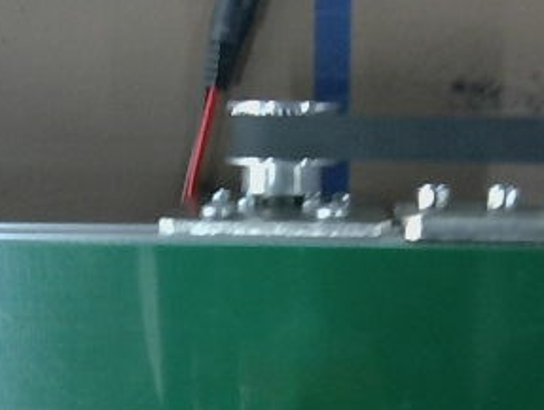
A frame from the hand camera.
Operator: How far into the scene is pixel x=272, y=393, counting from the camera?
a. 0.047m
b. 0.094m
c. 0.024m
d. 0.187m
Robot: d
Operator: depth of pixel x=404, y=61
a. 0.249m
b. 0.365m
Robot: a
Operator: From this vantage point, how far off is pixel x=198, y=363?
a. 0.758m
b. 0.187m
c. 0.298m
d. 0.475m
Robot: b
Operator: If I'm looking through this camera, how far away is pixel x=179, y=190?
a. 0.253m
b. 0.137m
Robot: a
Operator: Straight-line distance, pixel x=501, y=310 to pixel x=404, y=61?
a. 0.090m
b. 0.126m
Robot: a
